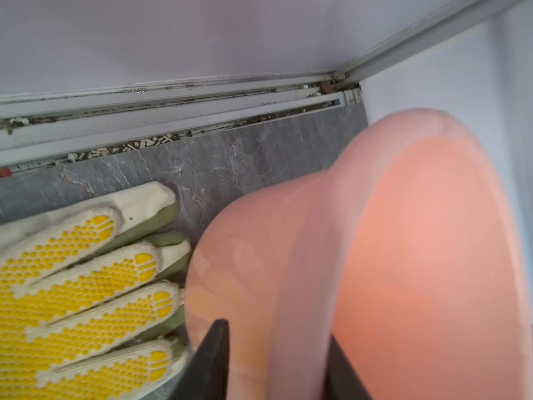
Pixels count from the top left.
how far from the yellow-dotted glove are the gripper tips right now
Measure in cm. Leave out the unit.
15.1
